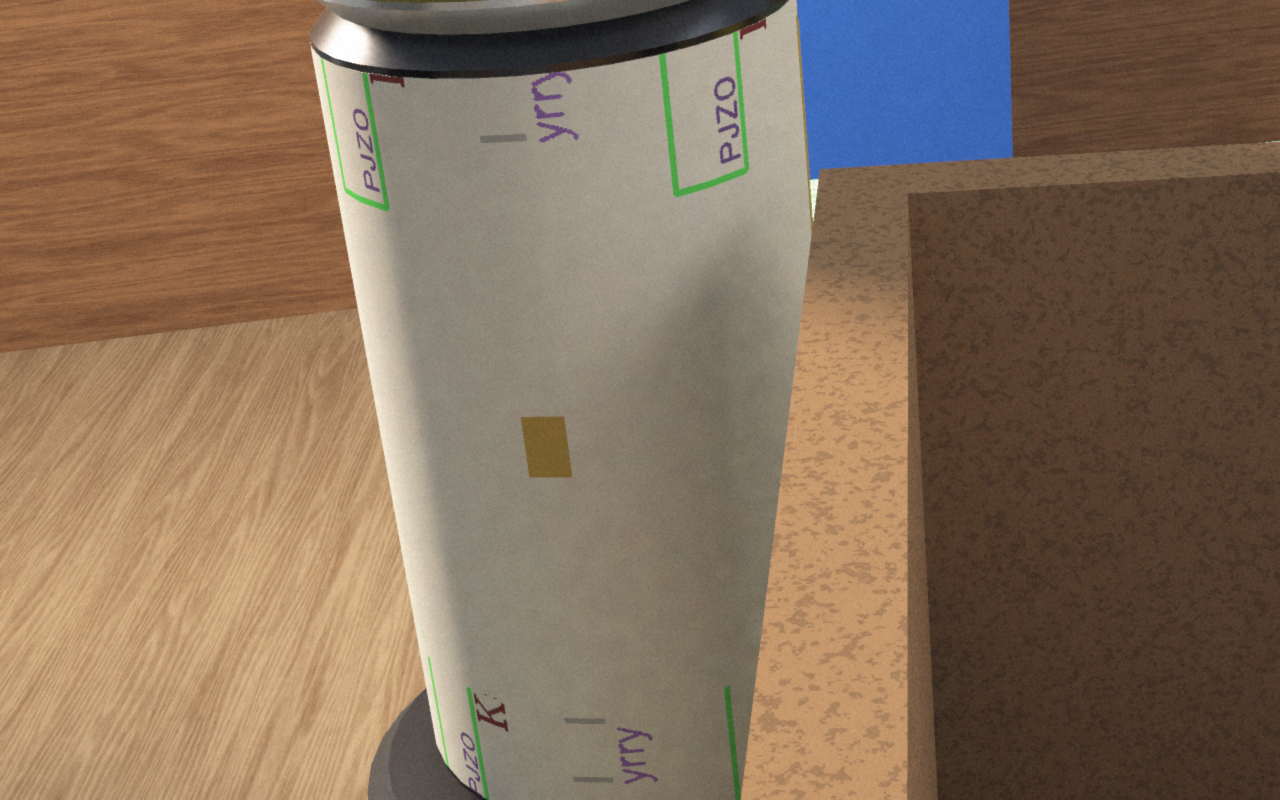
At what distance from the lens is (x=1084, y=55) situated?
268.3 centimetres

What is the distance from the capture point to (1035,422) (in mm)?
244

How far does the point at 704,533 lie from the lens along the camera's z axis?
265 mm

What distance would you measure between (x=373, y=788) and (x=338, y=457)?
2.041 meters

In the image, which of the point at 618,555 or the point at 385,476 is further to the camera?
the point at 385,476

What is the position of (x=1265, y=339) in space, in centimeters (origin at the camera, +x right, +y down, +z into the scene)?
(7.6, -0.7, 23.6)

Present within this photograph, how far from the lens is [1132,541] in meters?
0.250

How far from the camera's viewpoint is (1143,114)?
2725mm

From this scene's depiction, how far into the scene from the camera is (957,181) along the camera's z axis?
0.772 feet

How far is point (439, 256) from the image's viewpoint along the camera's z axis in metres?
0.249

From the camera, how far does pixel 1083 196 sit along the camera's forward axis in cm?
23.1

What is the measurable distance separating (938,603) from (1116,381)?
1.53 inches

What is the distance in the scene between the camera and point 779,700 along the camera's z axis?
140mm

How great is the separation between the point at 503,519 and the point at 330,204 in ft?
8.135

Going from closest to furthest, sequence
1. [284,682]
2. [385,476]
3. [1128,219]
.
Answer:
[1128,219] < [284,682] < [385,476]

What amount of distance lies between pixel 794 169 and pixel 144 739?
5.481 ft

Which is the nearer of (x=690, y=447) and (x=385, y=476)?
(x=690, y=447)

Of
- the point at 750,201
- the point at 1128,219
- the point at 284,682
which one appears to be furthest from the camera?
the point at 284,682

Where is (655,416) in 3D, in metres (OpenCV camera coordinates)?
(0.002, 0.002, 0.255)

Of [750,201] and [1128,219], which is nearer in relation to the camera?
[1128,219]

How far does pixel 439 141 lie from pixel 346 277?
8.305ft

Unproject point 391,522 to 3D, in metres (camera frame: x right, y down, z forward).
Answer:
(-0.276, 0.136, 2.162)

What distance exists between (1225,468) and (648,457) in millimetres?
74
